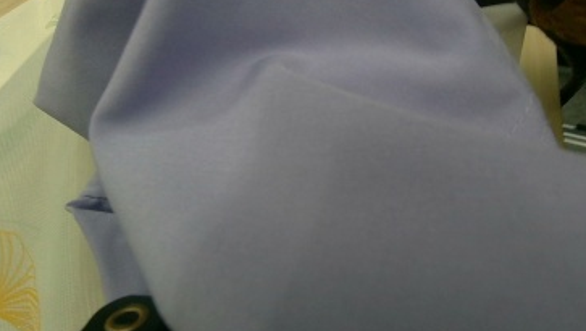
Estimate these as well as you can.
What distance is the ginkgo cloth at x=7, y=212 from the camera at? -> It's roughly 235 mm from the lens.
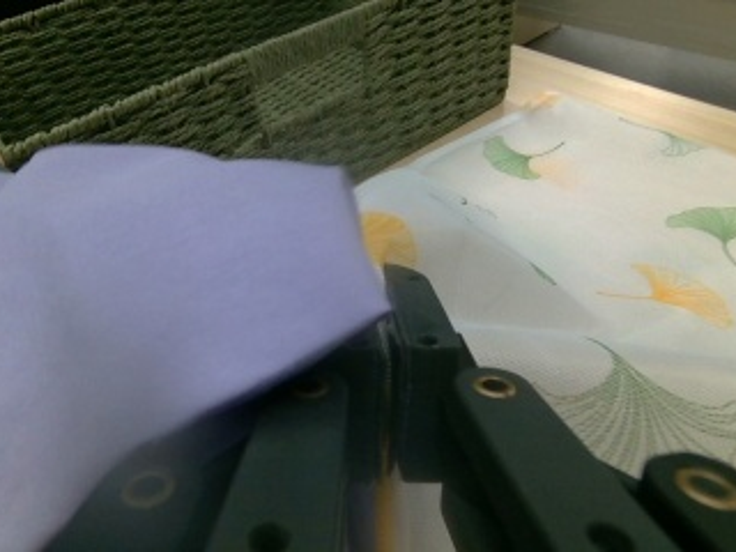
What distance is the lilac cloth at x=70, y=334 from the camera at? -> It's roughly 71 mm from the lens.
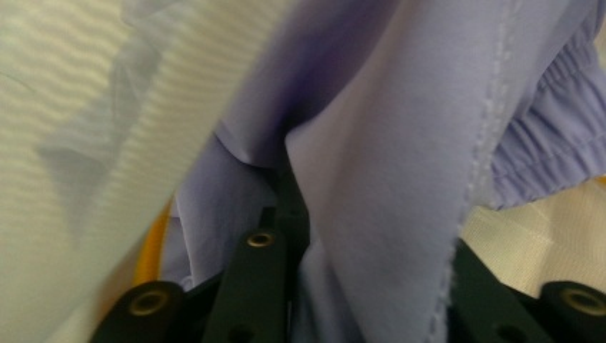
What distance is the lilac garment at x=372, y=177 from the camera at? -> It's roughly 62 mm from the lens.
